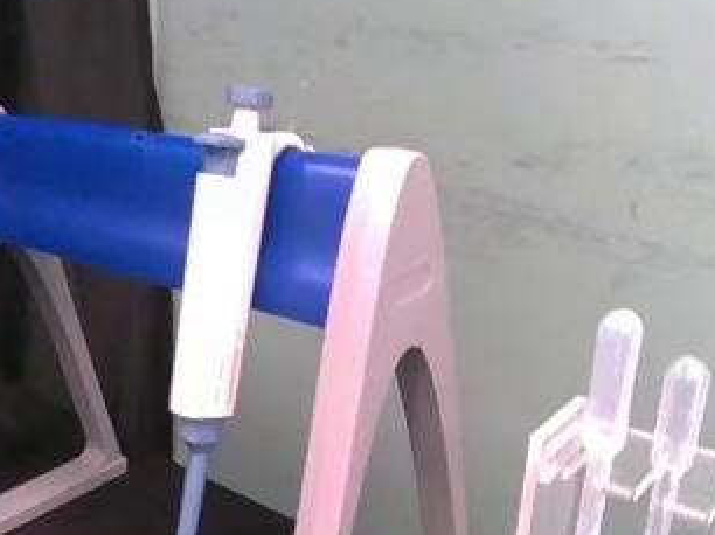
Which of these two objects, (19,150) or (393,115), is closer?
(19,150)

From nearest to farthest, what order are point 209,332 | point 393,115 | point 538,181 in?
point 209,332
point 538,181
point 393,115

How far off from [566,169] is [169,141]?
1.352 ft

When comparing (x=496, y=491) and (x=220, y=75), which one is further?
(x=220, y=75)

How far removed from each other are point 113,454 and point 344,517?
332mm

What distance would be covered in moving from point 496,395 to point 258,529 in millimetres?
324

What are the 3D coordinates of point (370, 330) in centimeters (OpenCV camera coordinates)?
(0.4, 2.5, 36.3)

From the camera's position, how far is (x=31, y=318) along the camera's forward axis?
987 mm

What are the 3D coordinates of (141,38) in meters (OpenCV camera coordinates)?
(-0.226, -0.239, 0.969)

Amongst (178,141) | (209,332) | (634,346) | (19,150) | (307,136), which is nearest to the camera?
(634,346)

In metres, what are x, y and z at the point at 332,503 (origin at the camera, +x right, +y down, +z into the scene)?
(-0.010, 0.097, 0.373)

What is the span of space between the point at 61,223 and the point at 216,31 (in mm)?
518

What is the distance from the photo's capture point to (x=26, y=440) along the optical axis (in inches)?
27.47

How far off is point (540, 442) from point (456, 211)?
0.514 meters

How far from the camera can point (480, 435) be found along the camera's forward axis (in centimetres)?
88.4

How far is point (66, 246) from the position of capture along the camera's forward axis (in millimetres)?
473

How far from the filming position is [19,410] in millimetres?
743

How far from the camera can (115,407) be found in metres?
1.077

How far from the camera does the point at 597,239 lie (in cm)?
76.9

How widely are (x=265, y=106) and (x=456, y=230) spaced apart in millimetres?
478

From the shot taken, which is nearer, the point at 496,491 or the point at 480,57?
the point at 480,57

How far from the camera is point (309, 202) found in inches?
15.24

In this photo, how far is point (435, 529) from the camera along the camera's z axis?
19.03 inches
